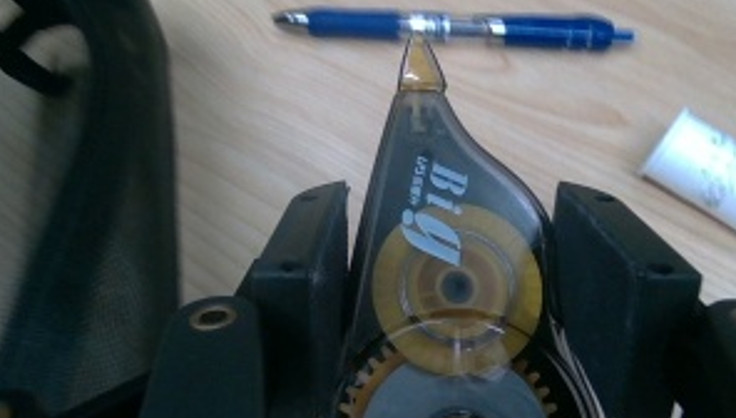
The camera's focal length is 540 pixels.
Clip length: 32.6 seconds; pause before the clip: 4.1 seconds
Which one is deeper in the image, pixel (90, 145) or pixel (366, 157)? Answer in a sentence.
=> Between pixel (366, 157) and pixel (90, 145), the greater distance from the camera belongs to pixel (366, 157).
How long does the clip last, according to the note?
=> 32.6 seconds
How far is pixel (645, 414) from where the picture was taken? Answer in a sentence.
=> From the viewpoint of this photo, pixel (645, 414) is 7.6 cm away.
Which one's nearer, pixel (105, 3) or pixel (685, 359)? Answer in a sentence.
=> From the camera's viewpoint, the closer of pixel (105, 3) and pixel (685, 359) is pixel (685, 359).
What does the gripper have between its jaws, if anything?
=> It has a see-through correction tape dispenser between its jaws.
How far back from the lens is the correction tape at pixel (448, 317)? Answer in a sentence.
=> The range from the camera to the correction tape at pixel (448, 317) is 8.7 cm.
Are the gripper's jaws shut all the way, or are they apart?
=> The jaws are open, with a wide gap between them.
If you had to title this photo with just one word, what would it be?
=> Stationery
